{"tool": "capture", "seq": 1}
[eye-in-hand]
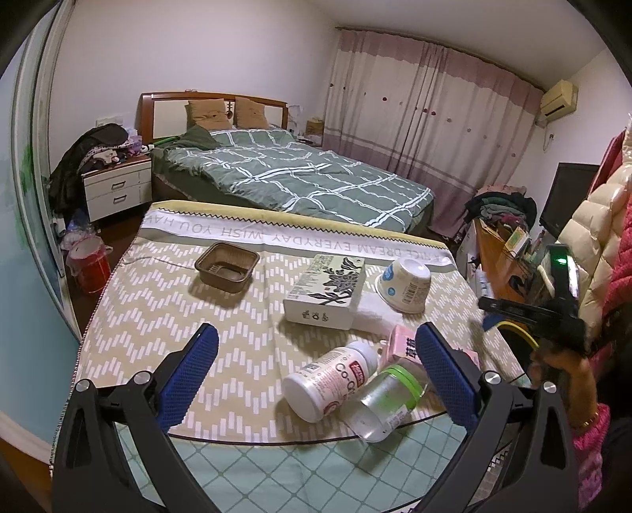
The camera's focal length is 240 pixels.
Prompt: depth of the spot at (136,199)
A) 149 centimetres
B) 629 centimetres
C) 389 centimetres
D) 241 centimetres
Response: A

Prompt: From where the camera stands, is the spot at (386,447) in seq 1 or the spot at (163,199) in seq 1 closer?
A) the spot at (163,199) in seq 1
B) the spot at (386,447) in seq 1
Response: B

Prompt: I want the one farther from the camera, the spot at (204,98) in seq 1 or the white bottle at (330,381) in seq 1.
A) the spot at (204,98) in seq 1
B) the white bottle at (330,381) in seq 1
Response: A

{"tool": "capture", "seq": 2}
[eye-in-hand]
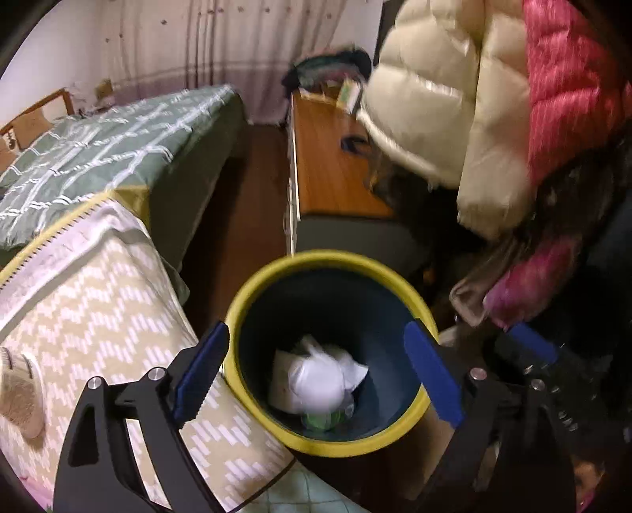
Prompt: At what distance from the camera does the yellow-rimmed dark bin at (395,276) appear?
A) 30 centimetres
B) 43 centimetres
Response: A

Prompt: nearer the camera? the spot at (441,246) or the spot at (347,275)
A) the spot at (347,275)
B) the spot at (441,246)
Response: A

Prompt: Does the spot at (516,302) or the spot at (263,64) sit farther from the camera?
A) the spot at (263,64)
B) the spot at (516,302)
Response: A

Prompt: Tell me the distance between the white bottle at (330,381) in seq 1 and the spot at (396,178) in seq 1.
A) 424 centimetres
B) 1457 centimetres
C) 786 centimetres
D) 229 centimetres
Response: D

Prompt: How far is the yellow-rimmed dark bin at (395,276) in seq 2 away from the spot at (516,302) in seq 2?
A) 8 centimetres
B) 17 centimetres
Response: B

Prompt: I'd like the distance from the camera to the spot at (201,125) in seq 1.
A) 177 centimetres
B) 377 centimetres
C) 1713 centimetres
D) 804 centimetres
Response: A

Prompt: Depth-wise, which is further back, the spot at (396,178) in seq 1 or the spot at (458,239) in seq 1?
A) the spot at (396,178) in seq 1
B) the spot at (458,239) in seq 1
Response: B

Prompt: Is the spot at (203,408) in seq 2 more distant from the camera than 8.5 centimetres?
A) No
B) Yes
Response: B

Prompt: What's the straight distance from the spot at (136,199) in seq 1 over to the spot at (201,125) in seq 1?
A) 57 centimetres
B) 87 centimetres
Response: B

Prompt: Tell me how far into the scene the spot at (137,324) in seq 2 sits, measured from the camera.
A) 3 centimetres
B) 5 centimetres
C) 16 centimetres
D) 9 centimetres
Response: C

